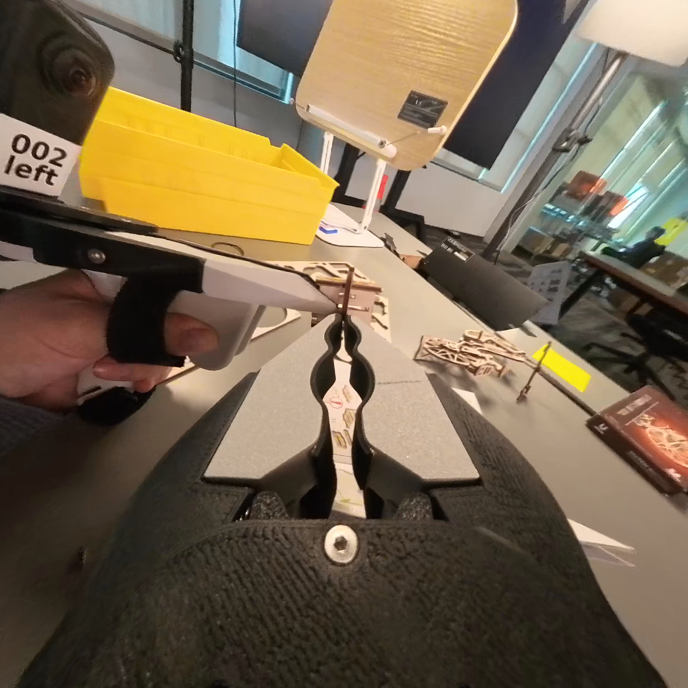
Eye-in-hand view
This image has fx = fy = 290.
Weighing the dark box at <648, 439> against the spot at <313, 591> for camera distance, the nearer is the spot at <313, 591>.
The range from the camera to the wooden assembly at <357, 294> is 150 millimeters.
Comparing how far the stand at <402, 74> and the built wooden bicycle model at <469, 353> are from the camera, the nearer is the built wooden bicycle model.
Straight-line distance, the built wooden bicycle model at <469, 353> to the spot at <233, 337>: 275 millimeters.
In this image, the depth of the spot at <257, 434> is roughly 75 millimeters.
